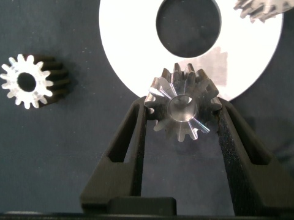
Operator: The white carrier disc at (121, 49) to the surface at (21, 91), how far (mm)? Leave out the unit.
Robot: 85
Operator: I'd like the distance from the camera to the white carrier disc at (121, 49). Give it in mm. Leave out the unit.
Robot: 162
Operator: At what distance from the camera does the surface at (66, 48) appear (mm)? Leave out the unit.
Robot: 174
